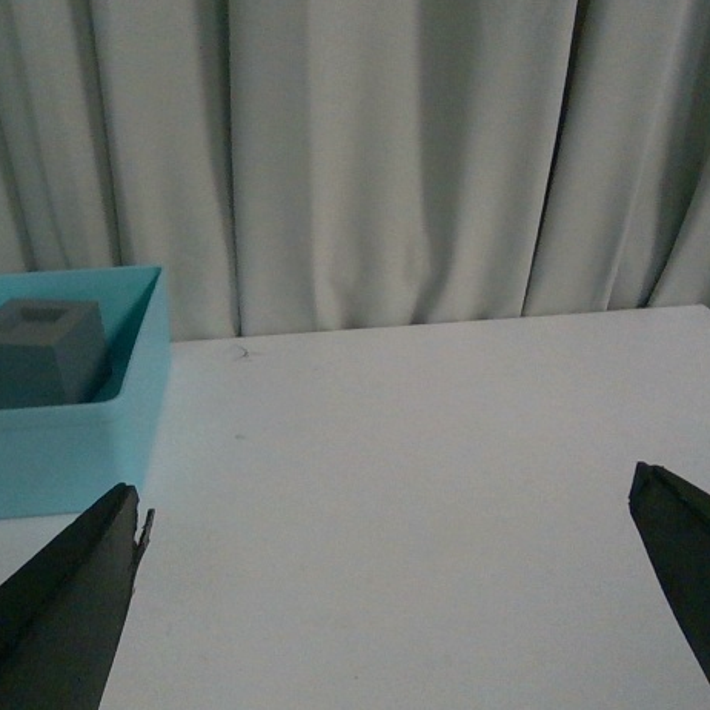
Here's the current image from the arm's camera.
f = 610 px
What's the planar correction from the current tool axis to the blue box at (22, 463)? Left: 21.1 cm, down: 21.1 cm.
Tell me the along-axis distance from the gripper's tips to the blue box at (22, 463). Around 25.2 cm.
